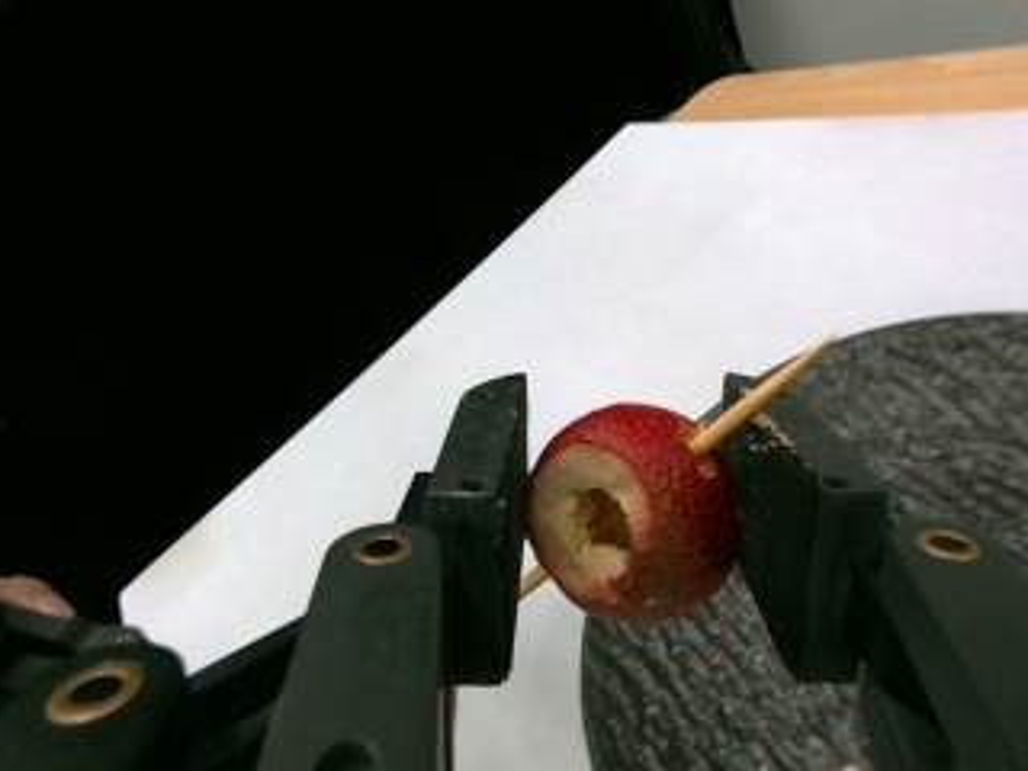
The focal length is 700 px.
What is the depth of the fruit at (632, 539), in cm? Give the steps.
Physical size ≈ 2.8 cm
Endpoints: (632, 403), (632, 621)
Apparent size = 621 - 403 = 218 px
Distance from the camera = focal length × physical size / apparent size = 700 × 2.8 / 218 = 9.0 cm
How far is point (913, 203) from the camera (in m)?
0.327
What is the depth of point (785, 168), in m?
0.403
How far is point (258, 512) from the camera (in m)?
0.440
